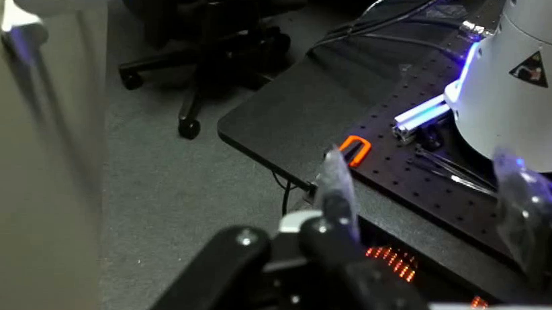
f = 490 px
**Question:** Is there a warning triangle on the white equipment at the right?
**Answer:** Yes, there is.

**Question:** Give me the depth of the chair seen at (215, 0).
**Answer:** 143.5 cm

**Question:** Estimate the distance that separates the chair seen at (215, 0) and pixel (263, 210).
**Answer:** 63.2 cm

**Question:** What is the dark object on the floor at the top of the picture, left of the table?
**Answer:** It is the wheeled base of an office chair.

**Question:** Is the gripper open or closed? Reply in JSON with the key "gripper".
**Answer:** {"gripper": "open"}

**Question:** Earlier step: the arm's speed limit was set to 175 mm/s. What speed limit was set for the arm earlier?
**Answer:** The arm's speed limit was set to 175 mm/s.

